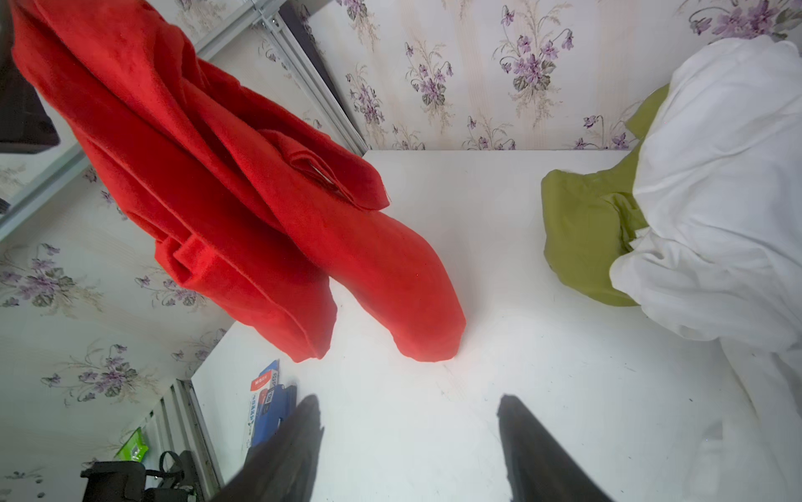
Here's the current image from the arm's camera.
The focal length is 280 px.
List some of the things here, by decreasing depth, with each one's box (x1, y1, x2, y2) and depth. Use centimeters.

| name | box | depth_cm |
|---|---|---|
| green plastic packet | [114, 428, 149, 462] | 56.0 |
| olive green cloth | [541, 85, 668, 306] | 34.0 |

